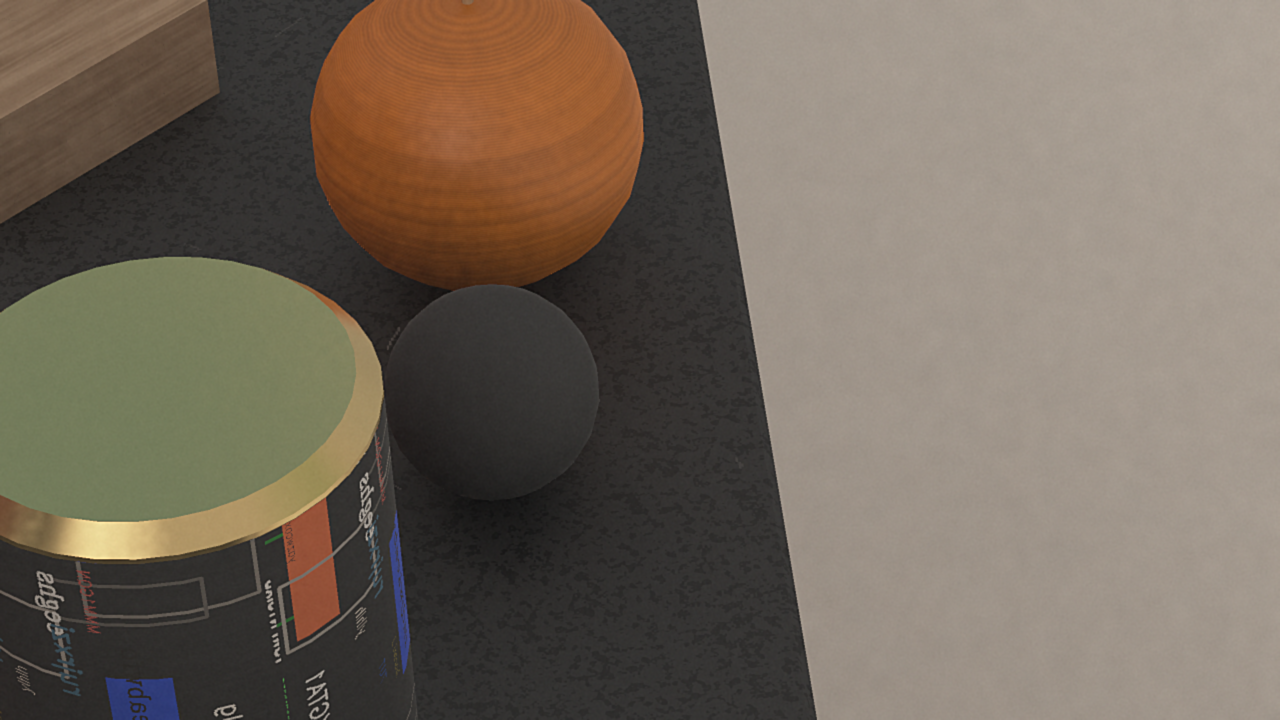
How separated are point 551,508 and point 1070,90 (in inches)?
52.10

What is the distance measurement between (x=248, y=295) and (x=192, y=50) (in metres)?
0.23

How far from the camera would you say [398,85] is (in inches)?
27.68

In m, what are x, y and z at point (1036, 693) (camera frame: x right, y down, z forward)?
(0.185, 0.155, 1.602)

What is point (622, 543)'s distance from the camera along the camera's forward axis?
26.78 inches

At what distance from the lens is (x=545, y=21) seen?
28.01 inches

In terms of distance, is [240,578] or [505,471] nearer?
[240,578]

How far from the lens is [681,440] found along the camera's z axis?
70.4cm

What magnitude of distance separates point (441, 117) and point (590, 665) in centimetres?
12.1

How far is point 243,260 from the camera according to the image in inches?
29.71

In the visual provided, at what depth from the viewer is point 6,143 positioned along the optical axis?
0.76m

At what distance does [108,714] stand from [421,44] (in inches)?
7.99

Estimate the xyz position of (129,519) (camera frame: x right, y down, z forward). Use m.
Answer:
(-0.078, 0.024, 0.526)

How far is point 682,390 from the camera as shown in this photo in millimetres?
716

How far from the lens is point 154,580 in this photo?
1.732ft

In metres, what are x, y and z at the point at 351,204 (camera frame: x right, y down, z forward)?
(-0.060, -0.032, 0.716)

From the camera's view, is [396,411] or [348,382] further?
[396,411]

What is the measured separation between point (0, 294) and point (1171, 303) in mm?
1152

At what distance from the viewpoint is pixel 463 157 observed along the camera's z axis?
0.70 meters

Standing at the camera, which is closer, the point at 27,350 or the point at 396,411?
the point at 27,350
